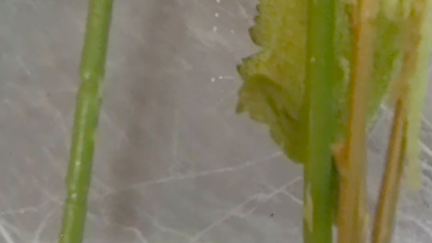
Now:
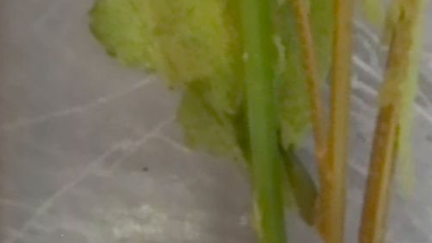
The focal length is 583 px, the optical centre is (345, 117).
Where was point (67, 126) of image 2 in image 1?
[221, 180]
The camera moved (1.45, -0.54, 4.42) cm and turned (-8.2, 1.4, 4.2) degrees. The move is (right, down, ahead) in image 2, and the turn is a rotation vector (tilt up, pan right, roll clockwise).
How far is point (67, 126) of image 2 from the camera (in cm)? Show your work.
In image 1: (221, 180)
Lens distortion: small
Corrected for the turn = (221, 180) rotated by (8.2, -1.4, -4.2) degrees = (209, 106)
Shift in x = 209 - 67 = 142 px
Pixels from centre = 209 - 345 = -136 px
Depth = (focal length * move right - pixels from centre * move ahead) / shift = (583 * 1.45 - (-136) * 4.42) / 142 = (845.35 - (-601.12)) / 142 = 1446.47 / 142 = 10.2 cm
